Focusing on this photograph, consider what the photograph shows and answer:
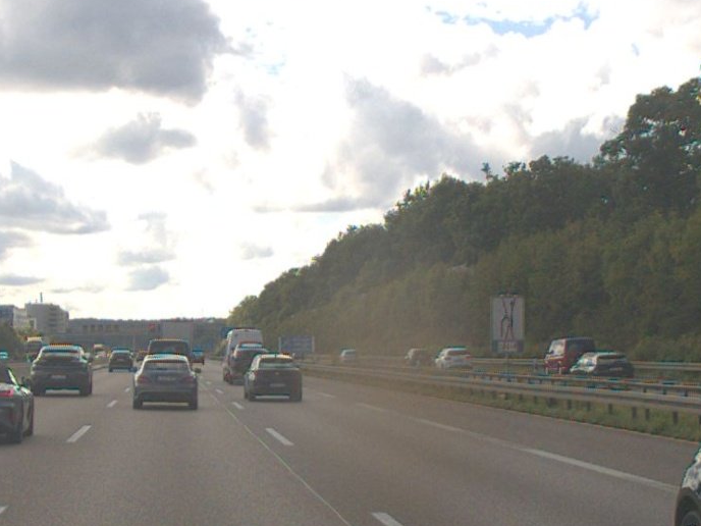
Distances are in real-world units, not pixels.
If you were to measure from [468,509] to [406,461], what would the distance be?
22.9 feet

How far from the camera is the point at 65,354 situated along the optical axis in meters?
53.8

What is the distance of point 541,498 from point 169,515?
14.7 ft

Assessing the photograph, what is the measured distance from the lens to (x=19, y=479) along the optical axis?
19323 millimetres

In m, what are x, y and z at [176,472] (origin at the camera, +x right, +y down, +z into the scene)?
(-2.21, 2.54, 20.79)

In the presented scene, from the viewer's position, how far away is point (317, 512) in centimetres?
1598

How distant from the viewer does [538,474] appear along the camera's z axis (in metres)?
21.2

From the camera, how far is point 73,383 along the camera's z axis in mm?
53912

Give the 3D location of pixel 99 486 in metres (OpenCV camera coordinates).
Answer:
(-2.86, 2.43, 18.56)

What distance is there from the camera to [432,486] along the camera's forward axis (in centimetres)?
1936

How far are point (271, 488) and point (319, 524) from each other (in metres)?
3.92

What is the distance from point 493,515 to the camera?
618 inches

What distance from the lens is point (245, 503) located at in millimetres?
16895

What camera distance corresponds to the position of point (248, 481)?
19.6 meters

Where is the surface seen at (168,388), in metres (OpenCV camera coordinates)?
(-4.73, 3.10, 42.47)
